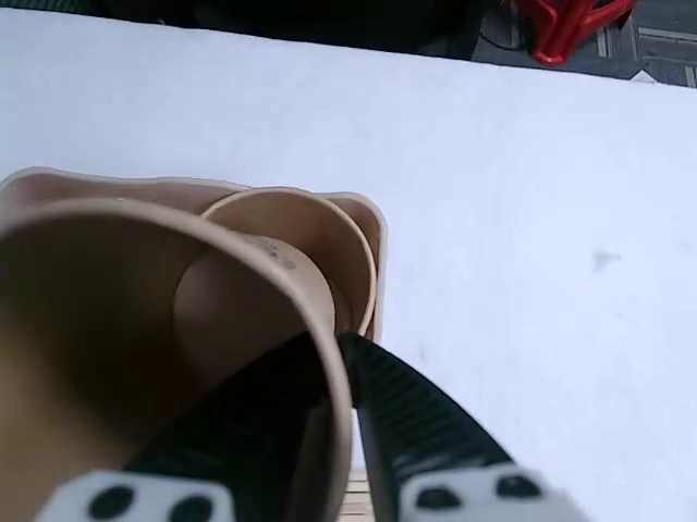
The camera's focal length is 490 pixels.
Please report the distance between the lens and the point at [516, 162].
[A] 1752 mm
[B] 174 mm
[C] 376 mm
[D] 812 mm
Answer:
[C]
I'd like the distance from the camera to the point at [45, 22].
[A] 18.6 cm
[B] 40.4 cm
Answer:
[B]
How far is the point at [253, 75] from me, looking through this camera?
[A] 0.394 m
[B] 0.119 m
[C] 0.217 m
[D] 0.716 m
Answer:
[A]
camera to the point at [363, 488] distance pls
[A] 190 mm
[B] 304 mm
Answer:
[B]
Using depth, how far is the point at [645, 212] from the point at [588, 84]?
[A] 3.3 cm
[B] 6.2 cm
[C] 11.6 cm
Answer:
[C]
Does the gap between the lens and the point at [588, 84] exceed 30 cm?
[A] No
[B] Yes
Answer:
[B]
